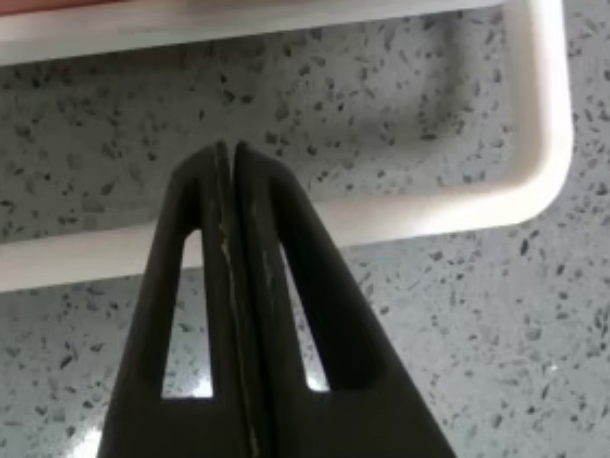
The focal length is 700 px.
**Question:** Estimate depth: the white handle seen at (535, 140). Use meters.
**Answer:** That's 0.160 m.

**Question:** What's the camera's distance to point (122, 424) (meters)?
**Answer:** Somewhere near 0.075 m.

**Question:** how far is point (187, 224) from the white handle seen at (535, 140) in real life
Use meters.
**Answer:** I'd say 0.085 m.

